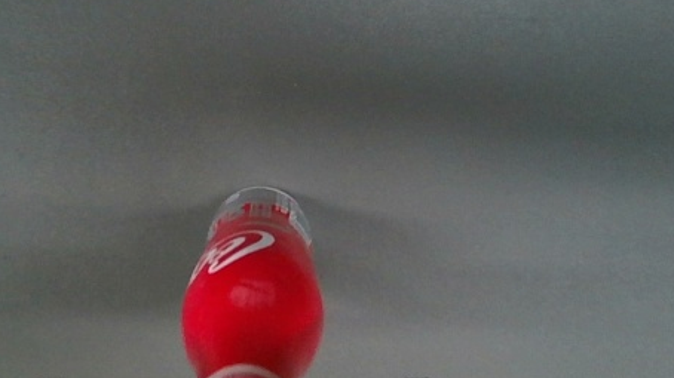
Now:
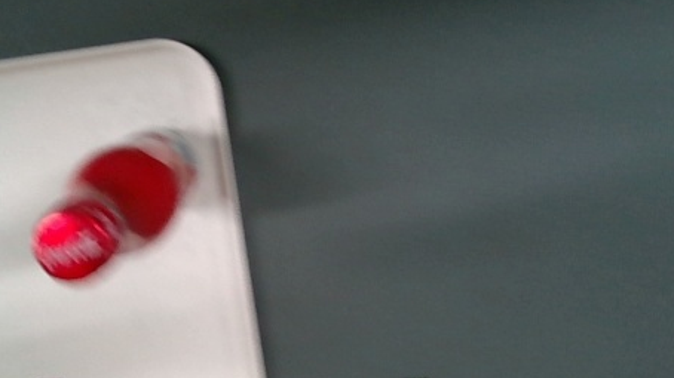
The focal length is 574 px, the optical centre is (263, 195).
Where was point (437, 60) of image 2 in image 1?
[152, 184]
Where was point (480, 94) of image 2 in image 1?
[198, 236]
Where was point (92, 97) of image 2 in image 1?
out of view
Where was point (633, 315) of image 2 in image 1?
out of view
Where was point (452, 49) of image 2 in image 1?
[172, 177]
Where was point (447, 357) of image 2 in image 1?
out of view
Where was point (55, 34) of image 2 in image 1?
out of view
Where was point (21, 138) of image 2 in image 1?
out of view
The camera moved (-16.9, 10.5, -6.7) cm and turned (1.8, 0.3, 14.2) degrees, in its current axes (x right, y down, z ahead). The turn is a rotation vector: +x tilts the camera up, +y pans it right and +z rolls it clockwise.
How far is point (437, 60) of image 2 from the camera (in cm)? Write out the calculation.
Same point in image 1: (152, 184)
Lens distortion: small
Without the rotation = (152, 184) rotated by (-1.8, -0.3, -14.2) degrees = (152, 230)
Shift in x = 152 - 437 = -285 px
Pixels from centre = 152 - 263 = -111 px
Depth = (focal length · move right - pixels from centre · move ahead) / shift = (574 · (-16.9) - (-111) · (-6.7)) / (-285) = (-9700.6 - 743.7) / (-285) = -10444.3 / (-285) = 36.6 cm
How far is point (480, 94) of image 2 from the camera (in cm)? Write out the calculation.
Same point in image 1: (198, 236)
Lens distortion: small
Without the rotation = (198, 236) rotated by (-1.8, -0.3, -14.2) degrees = (209, 269)
Shift in x = 209 - 480 = -271 px
Pixels from centre = 209 - 263 = -54 px
Depth = (focal length · move right - pixels from centre · move ahead) / shift = (574 · (-16.9) - (-54) · (-6.7)) / (-271) = (-9700.6 - 361.8) / (-271) = -10062.4 / (-271) = 37.1 cm
